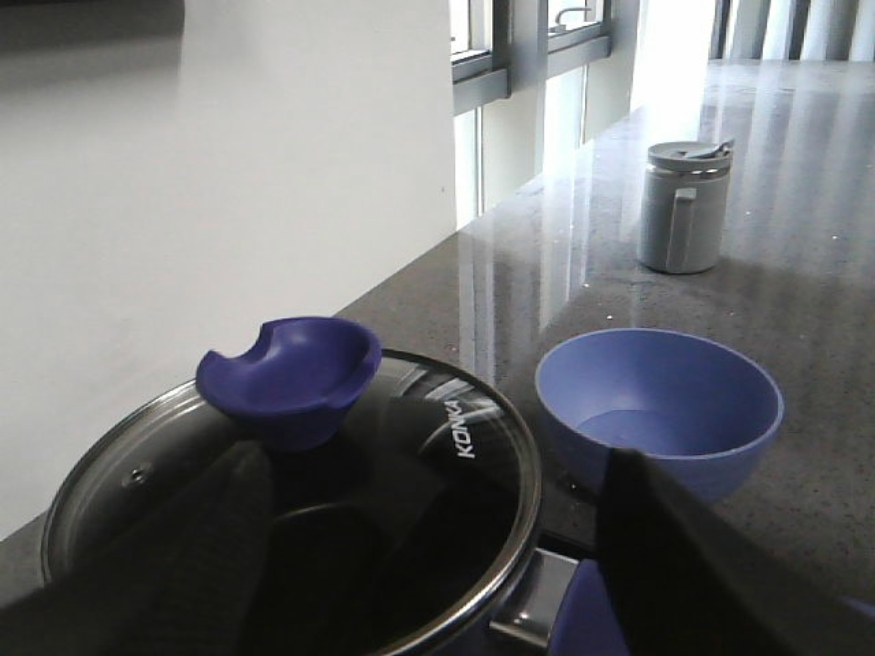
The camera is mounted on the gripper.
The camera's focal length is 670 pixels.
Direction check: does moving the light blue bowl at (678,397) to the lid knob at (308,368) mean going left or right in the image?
Left.
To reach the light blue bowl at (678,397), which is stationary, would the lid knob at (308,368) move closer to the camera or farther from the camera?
Farther.
